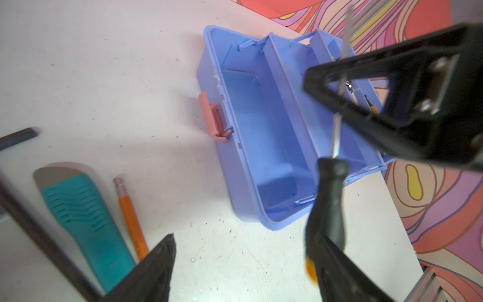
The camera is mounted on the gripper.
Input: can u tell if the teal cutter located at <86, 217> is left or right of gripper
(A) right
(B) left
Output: B
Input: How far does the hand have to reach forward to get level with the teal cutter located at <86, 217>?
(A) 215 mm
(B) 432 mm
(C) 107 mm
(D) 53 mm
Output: D
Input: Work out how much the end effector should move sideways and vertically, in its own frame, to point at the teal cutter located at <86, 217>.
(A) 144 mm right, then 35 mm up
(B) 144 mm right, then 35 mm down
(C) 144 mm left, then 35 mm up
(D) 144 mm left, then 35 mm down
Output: D
